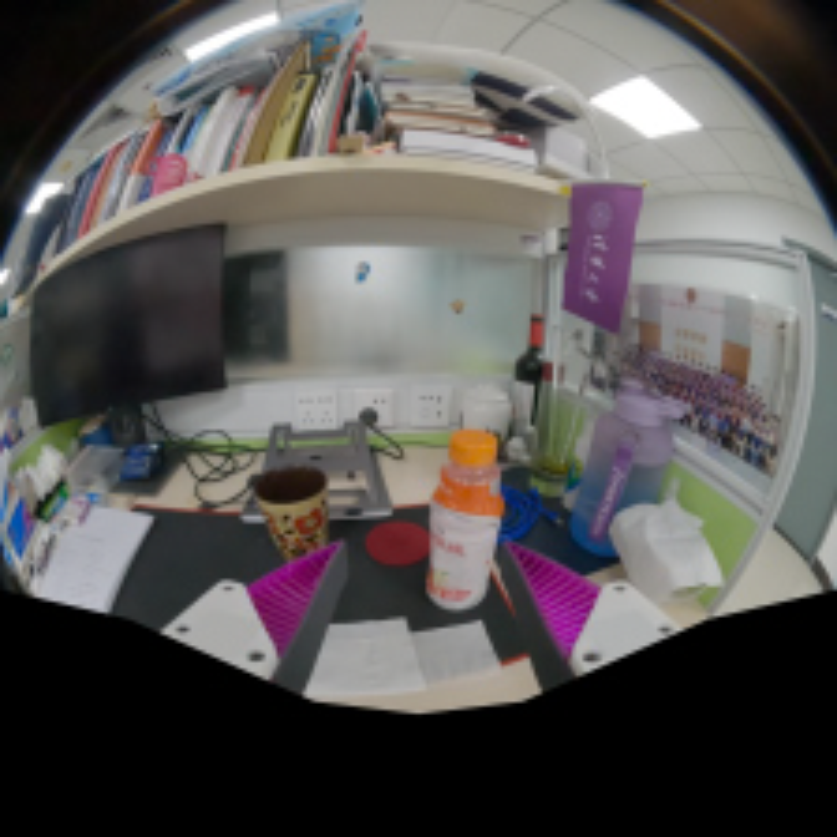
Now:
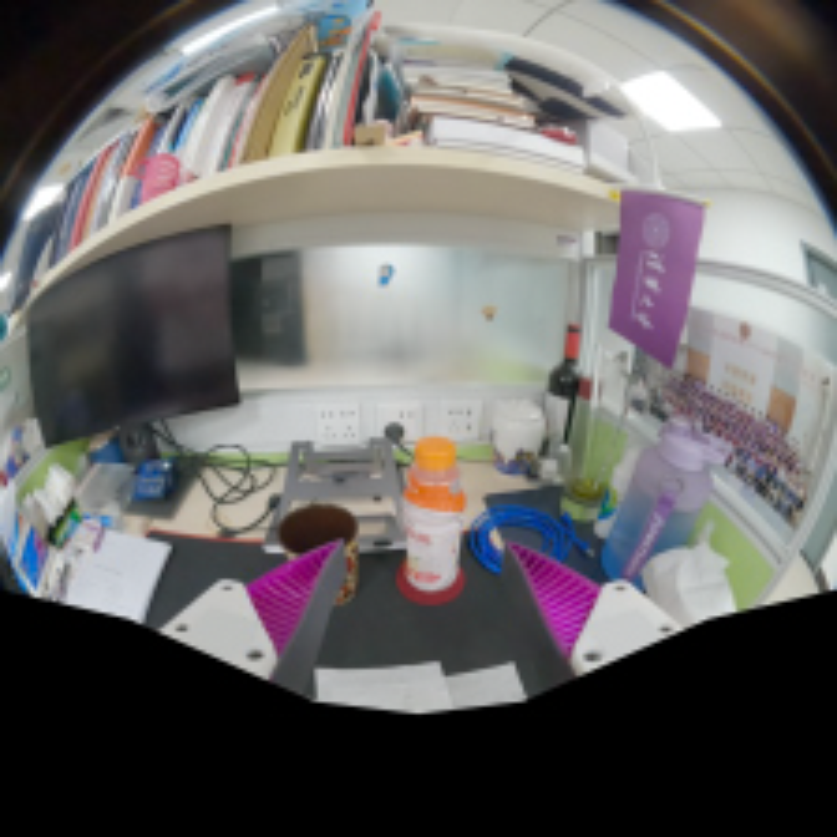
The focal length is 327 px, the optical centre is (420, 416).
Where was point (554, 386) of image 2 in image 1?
[521, 374]
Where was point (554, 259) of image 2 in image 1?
[519, 257]
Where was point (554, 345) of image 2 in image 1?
[521, 336]
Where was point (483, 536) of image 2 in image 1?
hidden
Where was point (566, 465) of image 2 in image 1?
[532, 444]
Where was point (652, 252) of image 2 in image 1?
[597, 234]
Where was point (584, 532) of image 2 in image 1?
[552, 504]
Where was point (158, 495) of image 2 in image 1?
[145, 474]
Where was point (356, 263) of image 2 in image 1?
[337, 262]
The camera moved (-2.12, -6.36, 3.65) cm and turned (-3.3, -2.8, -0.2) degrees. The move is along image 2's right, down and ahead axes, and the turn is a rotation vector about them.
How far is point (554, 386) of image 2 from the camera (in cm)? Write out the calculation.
In image 1: (521, 374)
Lens distortion: too large to triangulate
Depth ≈ 57.1 cm
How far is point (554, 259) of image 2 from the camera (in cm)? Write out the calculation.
In image 1: (519, 257)
Lens distortion: too large to triangulate
Depth ≈ 55.1 cm
